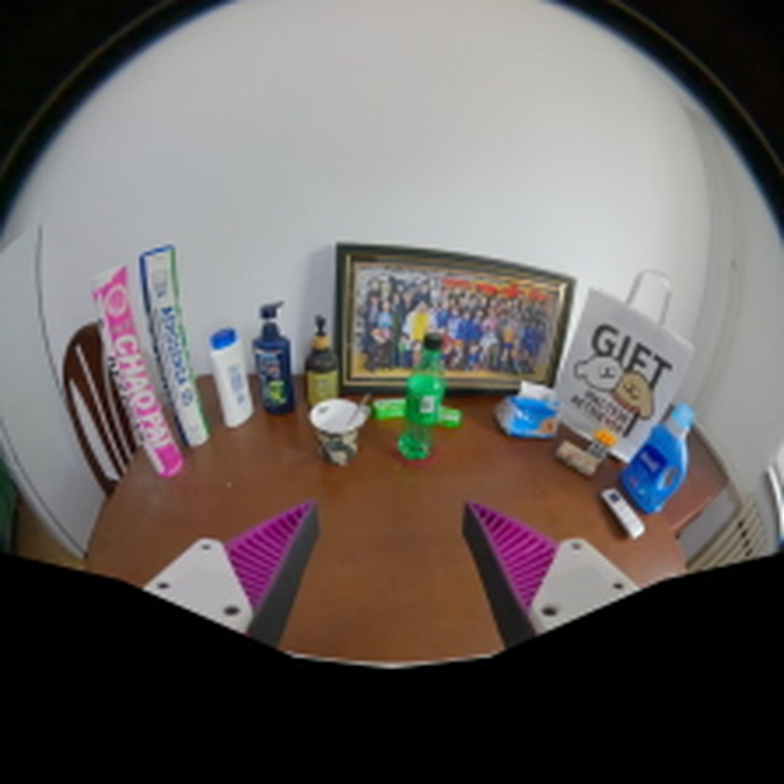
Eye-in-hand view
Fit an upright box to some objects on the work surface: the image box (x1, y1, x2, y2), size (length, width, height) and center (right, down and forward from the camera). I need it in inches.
paper cup: [312, 399, 368, 466], [3.6, 3.6, 3.7], [-3.8, 3.1, 22.1] in

